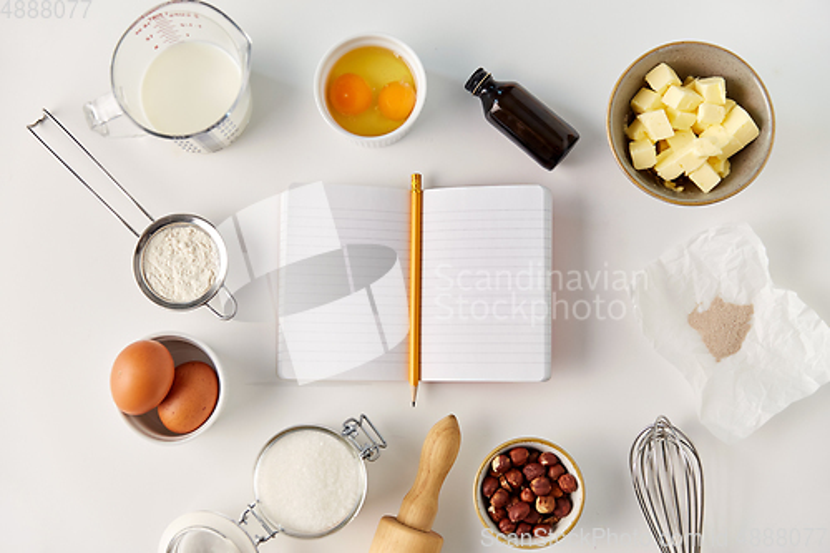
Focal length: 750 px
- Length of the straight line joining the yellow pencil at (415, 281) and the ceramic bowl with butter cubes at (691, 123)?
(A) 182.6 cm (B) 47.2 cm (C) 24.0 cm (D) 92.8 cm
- C
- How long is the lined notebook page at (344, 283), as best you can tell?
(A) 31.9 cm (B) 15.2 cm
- B
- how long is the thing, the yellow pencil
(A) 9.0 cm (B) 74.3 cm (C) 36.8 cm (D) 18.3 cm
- D
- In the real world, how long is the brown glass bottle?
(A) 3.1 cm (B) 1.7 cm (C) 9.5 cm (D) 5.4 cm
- C
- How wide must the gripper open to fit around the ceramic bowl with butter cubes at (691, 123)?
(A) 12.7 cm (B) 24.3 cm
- A
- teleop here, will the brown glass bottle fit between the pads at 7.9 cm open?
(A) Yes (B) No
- A
